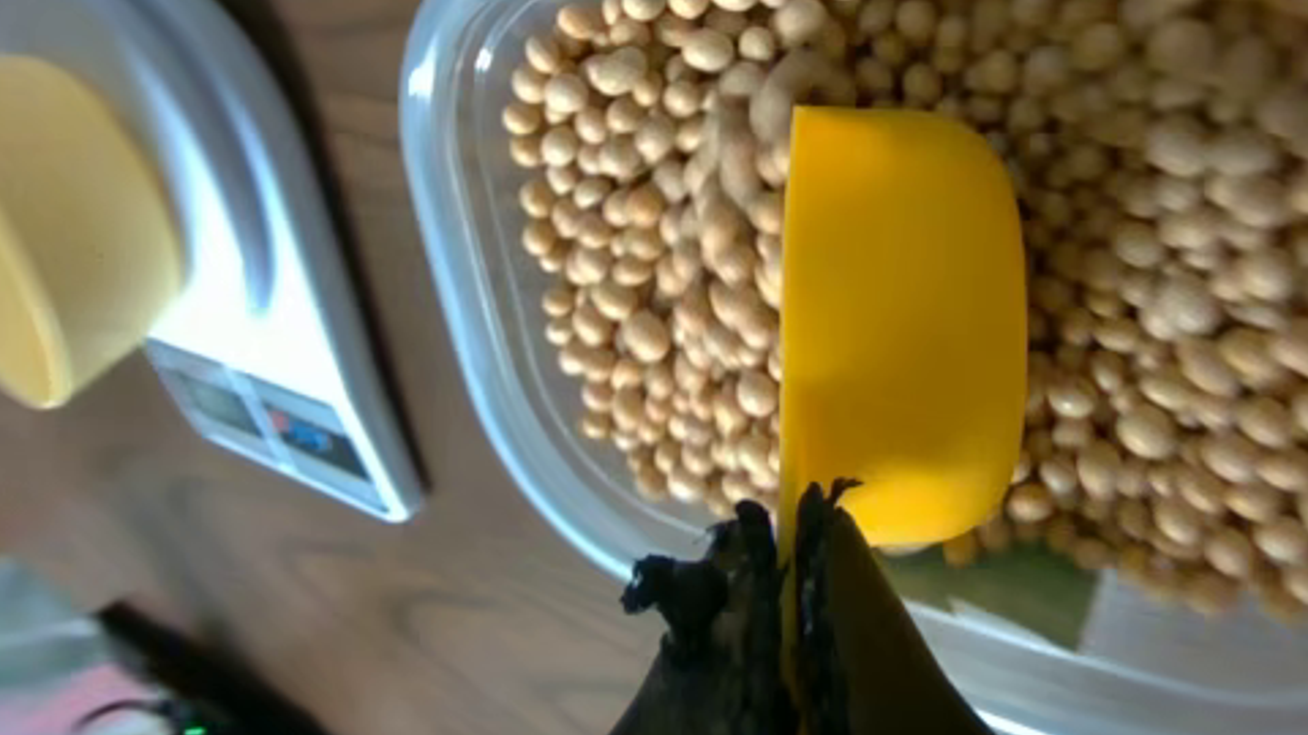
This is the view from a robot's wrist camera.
- Between the white scale and the scoop at (x=906, y=303), which is further from where the shot was taken?
= white scale
- Tell me how wide the scoop at (x=906, y=303) is. (Unit: metres) No need to be exact. Leave out the unit.
= 0.03
- Actual length of the scoop at (x=906, y=303), please. (Unit: metres) No need to be exact. Leave out the unit.
= 0.06
